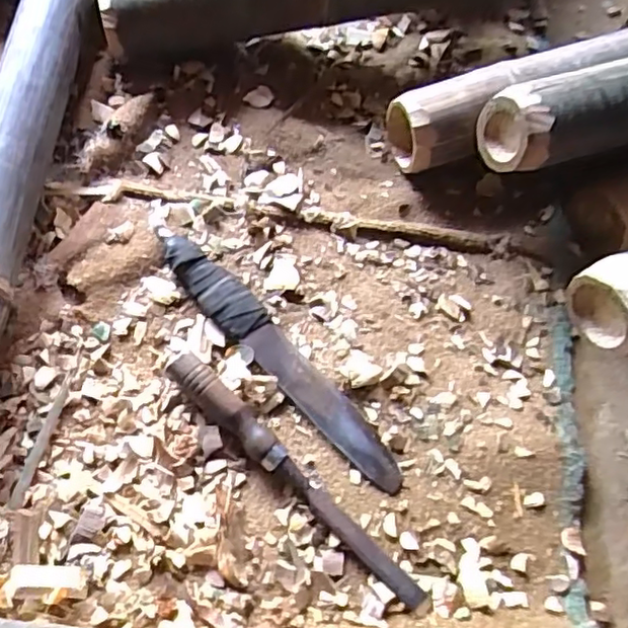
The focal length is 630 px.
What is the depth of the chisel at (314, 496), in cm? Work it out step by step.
Edges: (174, 358), (417, 611)
Physical size parallel to the image plane ≈ 25.2 cm
Apparent size = √((417 - 174)² + (611 - 358)²) = 351 px
Depth = focal length × physical size / apparent size = 630 × 25.2 / 351 = 45.2 cm
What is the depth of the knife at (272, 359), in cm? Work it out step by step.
Edges: (160, 235), (403, 481)
Physical size parallel to the image plane ≈ 26.9 cm
Apparent size = √((403 - 160)² + (481 - 235)²) = 346 px
Depth = focal length × physical size / apparent size = 630 × 26.9 / 346 = 49.0 cm
